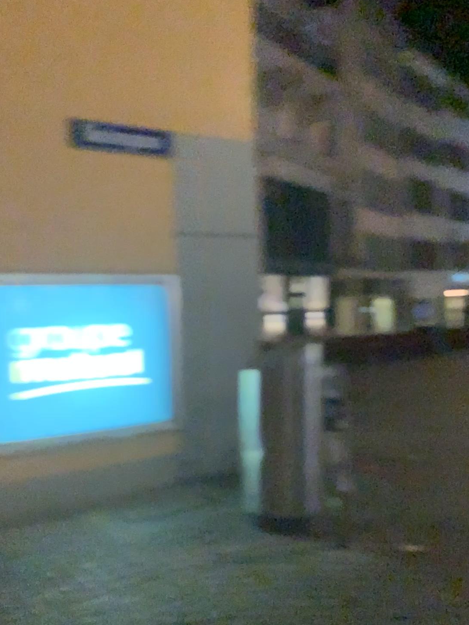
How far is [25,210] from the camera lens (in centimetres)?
498

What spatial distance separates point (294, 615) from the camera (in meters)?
3.32

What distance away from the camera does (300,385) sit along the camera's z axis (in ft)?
15.1

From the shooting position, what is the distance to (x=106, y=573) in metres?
3.88

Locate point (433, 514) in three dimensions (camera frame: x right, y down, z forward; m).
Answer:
(1.35, 1.38, 4.76)

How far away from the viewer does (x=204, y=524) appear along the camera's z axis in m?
4.67

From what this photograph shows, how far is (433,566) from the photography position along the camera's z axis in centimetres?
392

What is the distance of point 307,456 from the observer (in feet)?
15.3

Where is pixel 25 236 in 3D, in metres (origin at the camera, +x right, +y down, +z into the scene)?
(-1.48, -0.54, 4.95)

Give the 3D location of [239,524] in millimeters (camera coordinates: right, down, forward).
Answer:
(34, 1430, 4668)

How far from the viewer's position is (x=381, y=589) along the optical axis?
362 cm

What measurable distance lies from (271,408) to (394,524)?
1.13m

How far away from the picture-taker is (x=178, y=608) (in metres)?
3.42
